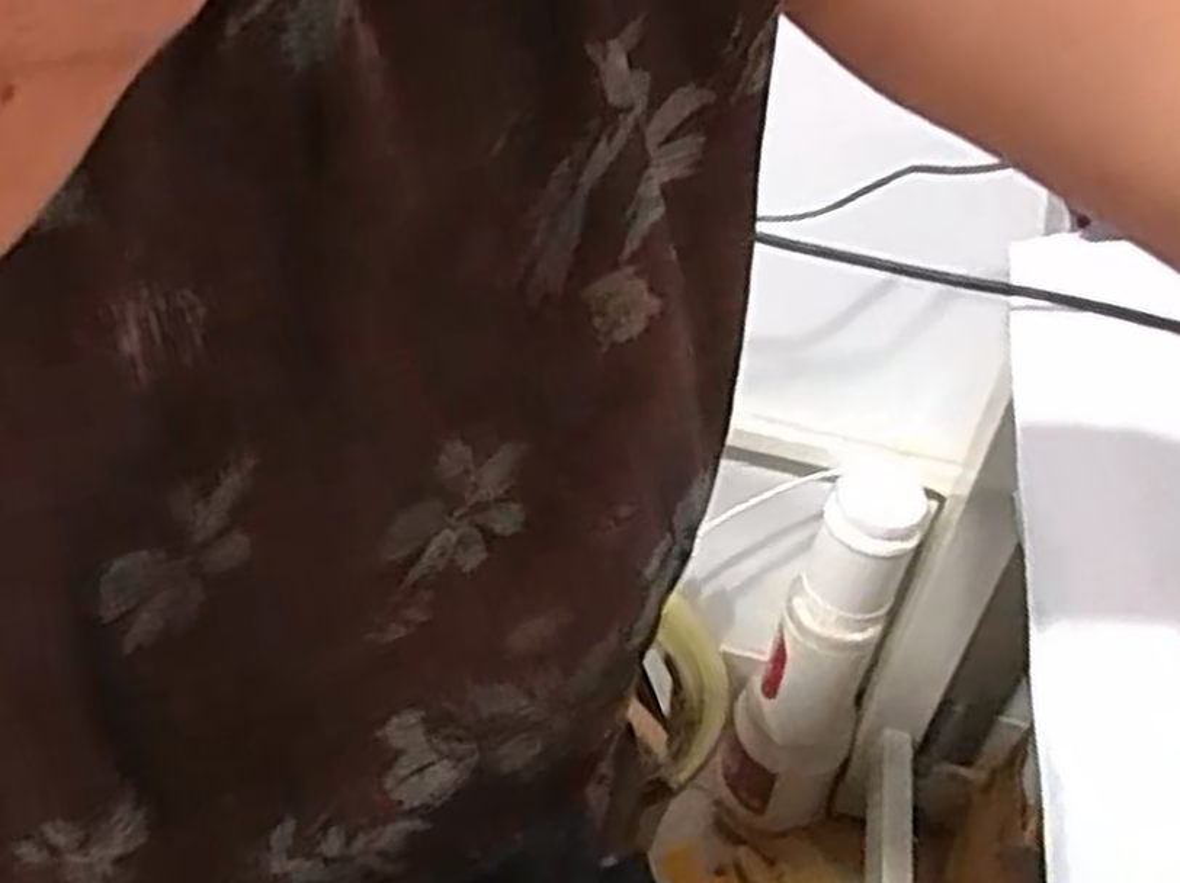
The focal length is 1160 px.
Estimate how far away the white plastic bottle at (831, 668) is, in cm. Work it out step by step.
Opposite edges: (883, 464), (753, 829)
True size ≈ 34.8 cm
Size in pixels = √((883 − 753)² + (829 − 464)²) = 387 px
Distance = focal length × true size ÷ size in pixels = 1160 × 34.8 ÷ 387 = 104.3 cm
